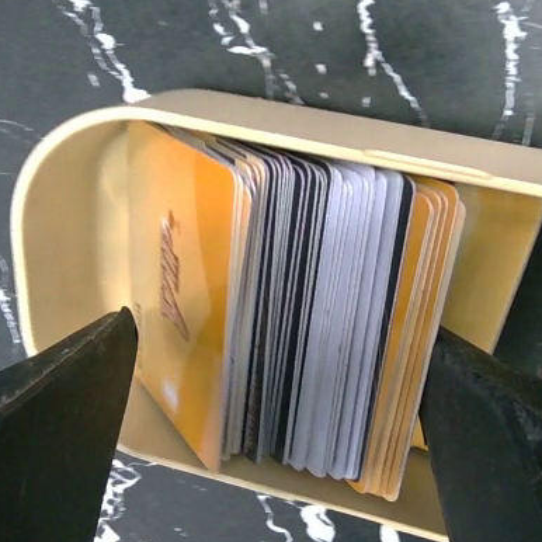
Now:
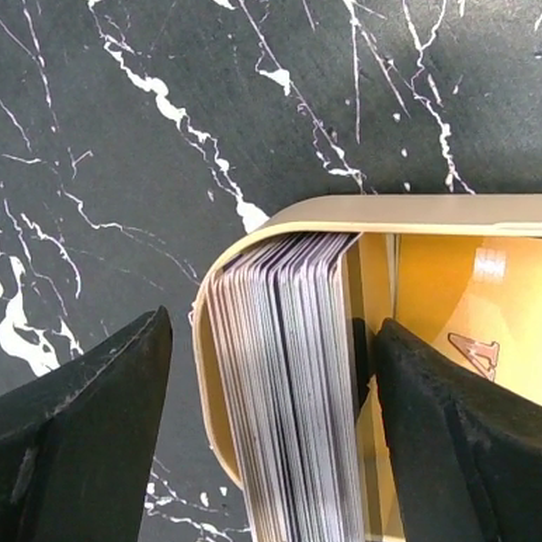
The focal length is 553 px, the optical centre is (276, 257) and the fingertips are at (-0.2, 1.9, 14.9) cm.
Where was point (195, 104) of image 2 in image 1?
out of view
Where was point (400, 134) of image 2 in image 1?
[313, 2]
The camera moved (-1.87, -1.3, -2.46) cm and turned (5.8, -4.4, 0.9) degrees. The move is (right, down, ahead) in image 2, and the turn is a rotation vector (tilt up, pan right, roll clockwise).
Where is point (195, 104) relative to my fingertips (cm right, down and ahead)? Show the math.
Same point in image 1: out of view, so can't triangulate
Depth by eye ~ 18.6 cm
Right of the camera = (x - centre x) * depth / focal length = (195 - 276) * 18.6 / 553 = -2.7 cm
Down from the camera = (y - centre y) * depth / focal length = (104 - 257) * 18.6 / 553 = -5.1 cm
Offset = (right, down, depth) - fingertips = (-2.7, -5.1, 18.6) - (-0.2, 1.9, 14.9) = (-2.5, -7.0, 3.7) cm
Between the fingers? no
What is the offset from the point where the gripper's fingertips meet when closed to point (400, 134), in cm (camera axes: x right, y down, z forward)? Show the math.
Same point in image 1: (313, 2)
Lens distortion: small
With the camera's turn undone = (313, 2) rotated by (-5.8, 4.4, -0.9) degrees = (350, 65)
Shift in y = 65 - 134 = -69 px
Pixels from centre = 65 - 257 = -192 px
Depth = (focal length * move down - pixels from centre * move ahead) / shift = (553 * (-1.3) - (-192) * (-2.46)) / (-69) = (-718.9 - 472.32) / (-69) = -1191.22 / (-69) = 17.3 cm
Right of the camera = (x - centre x) * depth / focal length = (400 - 276) * 17.3 / 553 = 3.9 cm
Down from the camera = (y - centre y) * depth / focal length = (134 - 257) * 17.3 / 553 = -3.8 cm
Offset = (right, down, depth) - fingertips = (3.9, -3.8, 17.3) - (-0.2, 1.9, 14.9) = (4.1, -5.7, 2.4) cm
Between the fingers? no
